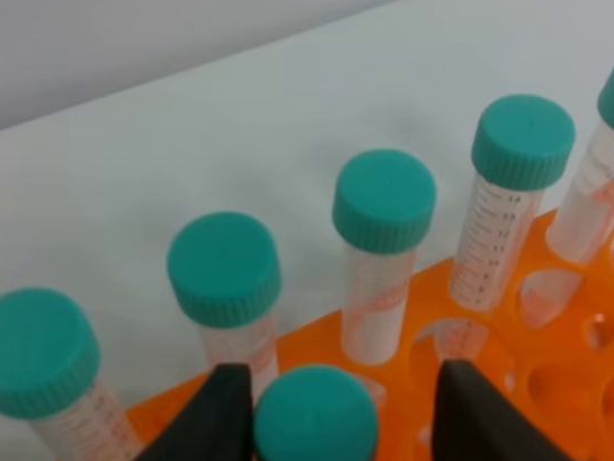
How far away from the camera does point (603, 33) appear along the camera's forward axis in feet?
1.19

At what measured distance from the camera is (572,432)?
18.5 centimetres

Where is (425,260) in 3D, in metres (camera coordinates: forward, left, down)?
(0.279, -0.048, 0.012)

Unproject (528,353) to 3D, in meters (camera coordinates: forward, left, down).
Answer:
(0.192, -0.062, 0.034)

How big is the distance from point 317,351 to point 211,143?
0.523ft

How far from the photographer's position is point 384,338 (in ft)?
0.57

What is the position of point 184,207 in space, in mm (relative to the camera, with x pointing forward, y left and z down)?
(299, 53, -10)

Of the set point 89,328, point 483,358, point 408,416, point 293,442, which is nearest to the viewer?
point 293,442

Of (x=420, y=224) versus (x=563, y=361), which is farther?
(x=563, y=361)

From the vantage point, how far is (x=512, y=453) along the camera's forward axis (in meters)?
0.08

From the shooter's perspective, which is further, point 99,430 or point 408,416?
point 408,416

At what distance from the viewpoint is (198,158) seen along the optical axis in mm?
316

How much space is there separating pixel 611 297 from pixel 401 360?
0.07 m

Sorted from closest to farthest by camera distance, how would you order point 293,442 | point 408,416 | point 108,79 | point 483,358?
point 293,442, point 408,416, point 483,358, point 108,79

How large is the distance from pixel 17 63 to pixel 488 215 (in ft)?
0.77

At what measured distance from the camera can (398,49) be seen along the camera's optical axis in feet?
1.18

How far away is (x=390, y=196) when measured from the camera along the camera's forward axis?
13.2cm

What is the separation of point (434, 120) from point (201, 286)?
0.23m

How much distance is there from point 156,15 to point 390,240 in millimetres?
228

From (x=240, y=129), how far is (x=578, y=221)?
18.1cm

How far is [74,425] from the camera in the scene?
0.426 feet

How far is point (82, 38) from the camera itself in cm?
31.0

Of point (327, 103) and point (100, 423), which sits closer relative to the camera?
point (100, 423)
